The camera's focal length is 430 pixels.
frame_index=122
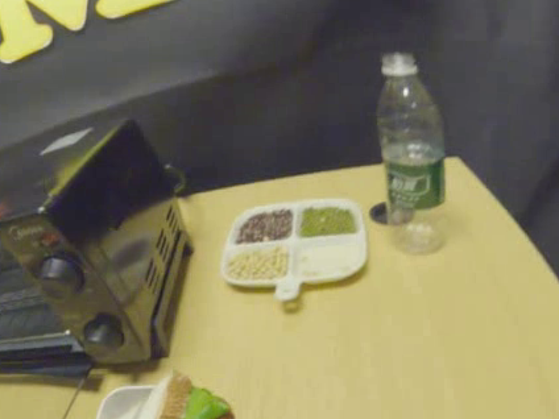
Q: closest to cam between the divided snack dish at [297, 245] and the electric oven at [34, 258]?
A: The electric oven.
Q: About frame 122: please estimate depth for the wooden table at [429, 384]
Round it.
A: ~11 inches.
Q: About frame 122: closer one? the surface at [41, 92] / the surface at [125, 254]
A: The surface at [125, 254].
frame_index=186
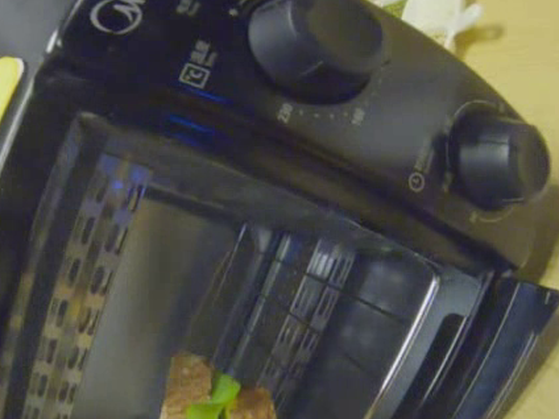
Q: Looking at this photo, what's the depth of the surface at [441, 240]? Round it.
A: ~5 inches.
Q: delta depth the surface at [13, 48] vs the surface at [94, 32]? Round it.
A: ~15 inches.
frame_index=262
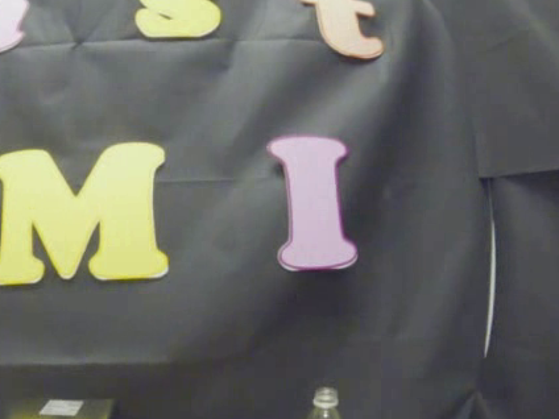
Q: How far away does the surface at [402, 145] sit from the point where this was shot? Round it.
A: ~35 inches.
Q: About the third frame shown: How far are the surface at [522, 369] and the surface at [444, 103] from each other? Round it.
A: ~27 inches.
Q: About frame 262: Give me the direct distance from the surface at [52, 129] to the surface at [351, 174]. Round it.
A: ~23 inches.
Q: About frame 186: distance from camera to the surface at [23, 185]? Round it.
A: ~3 inches.
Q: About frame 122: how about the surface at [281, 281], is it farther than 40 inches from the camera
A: No.
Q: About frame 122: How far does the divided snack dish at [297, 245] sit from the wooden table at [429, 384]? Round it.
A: ~9 inches.
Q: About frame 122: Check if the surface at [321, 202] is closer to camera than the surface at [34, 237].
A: No.
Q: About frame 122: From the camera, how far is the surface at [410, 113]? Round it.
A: ~14 inches.
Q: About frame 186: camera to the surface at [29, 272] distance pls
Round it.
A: ~3 inches.
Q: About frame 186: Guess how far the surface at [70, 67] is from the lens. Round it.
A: ~3 inches.
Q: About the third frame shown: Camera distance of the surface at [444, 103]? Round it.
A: ~36 inches.
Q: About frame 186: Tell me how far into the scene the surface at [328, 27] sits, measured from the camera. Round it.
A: ~3 inches.
